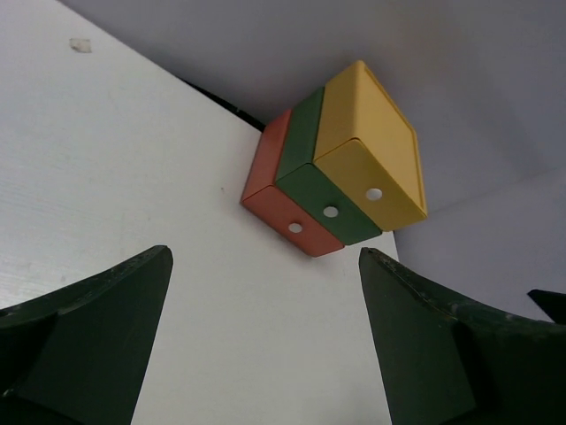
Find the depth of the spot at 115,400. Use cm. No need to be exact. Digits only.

10

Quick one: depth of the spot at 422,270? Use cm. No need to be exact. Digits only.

94

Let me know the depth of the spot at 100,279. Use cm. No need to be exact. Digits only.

10

